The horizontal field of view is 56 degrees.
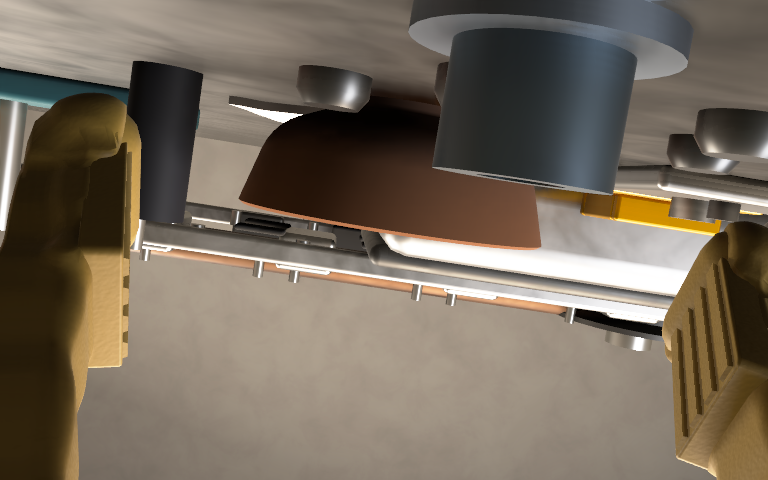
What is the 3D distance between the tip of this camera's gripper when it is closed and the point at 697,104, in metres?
0.10

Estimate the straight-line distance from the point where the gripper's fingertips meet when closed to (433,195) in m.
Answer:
0.12

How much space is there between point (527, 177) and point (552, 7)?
1.01 inches

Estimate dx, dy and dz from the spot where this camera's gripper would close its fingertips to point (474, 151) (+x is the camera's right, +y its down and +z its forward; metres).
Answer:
(0.008, -0.011, -0.018)

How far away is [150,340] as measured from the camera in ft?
10.22

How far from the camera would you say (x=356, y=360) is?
10.422ft

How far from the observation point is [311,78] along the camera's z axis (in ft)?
0.74

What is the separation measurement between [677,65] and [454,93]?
38mm

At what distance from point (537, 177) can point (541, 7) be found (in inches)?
1.00

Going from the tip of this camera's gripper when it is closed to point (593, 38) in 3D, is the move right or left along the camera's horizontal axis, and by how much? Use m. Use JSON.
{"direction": "right", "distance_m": 0.026}

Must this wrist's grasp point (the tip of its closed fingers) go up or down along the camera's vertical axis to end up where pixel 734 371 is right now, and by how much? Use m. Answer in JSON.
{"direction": "down", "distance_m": 0.022}

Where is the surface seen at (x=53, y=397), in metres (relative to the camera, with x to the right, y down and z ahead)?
(-0.034, 0.016, 0.075)

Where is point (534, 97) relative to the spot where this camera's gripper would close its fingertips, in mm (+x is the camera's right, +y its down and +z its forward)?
(17, -19, -22)

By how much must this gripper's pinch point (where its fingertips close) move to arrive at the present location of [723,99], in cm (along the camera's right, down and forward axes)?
(7.4, -3.1, 3.8)

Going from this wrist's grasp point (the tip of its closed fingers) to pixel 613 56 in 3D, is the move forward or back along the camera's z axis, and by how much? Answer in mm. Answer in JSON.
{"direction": "back", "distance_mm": 21}

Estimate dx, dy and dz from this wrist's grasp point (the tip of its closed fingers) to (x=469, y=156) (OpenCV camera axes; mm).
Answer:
(7, -11, -18)

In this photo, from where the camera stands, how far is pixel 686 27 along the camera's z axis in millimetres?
113

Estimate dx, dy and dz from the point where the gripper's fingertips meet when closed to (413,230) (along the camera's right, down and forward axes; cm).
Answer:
(0.3, 0.0, 11.1)

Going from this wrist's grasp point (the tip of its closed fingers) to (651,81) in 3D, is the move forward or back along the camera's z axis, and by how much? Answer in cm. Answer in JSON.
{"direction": "forward", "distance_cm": 3.0}

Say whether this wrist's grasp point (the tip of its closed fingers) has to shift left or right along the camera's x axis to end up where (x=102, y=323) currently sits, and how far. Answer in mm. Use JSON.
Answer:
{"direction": "left", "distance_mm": 46}
